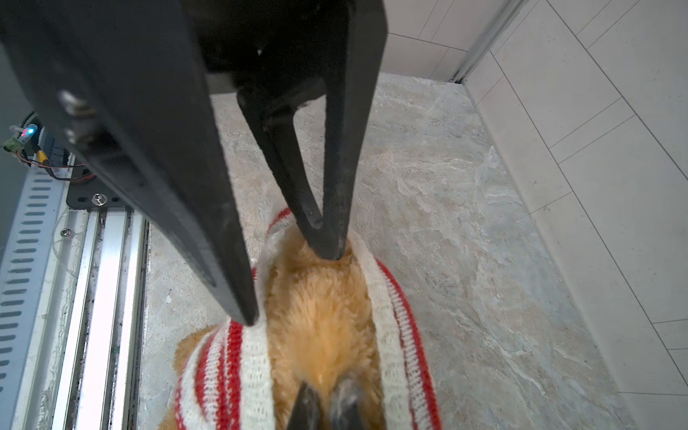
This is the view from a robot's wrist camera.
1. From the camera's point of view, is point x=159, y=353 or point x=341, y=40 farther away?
point x=159, y=353
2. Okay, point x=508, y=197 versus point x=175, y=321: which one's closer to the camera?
point x=175, y=321
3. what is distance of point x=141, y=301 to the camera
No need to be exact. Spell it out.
twenty-nine centimetres
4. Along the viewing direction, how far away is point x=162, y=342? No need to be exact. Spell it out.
twenty-seven centimetres
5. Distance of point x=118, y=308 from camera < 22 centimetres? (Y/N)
N
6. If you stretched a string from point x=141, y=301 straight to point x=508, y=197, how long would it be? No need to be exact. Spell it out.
sixty-eight centimetres
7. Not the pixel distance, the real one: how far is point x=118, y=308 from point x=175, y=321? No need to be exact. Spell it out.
six centimetres
